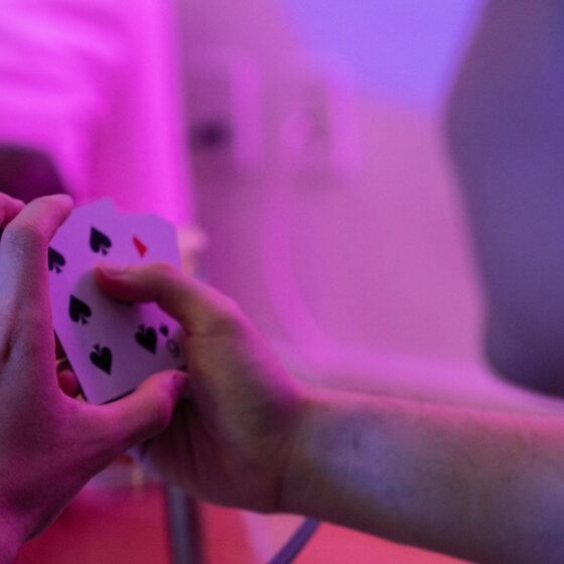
**The white playing card at pixel (102, 318) width?
(a) 22.4 cm (b) 2.9 cm (c) 5.7 cm (d) 11.3 cm**
(c)

**Checking: how far is the white playing card at pixel (102, 318) from my camera right now?
(a) 45.2 cm (b) 32.2 cm**
(a)

**Estimate the actual length of the white playing card at pixel (102, 318).
(a) 13.4 cm (b) 21.3 cm (c) 8.4 cm**
(c)

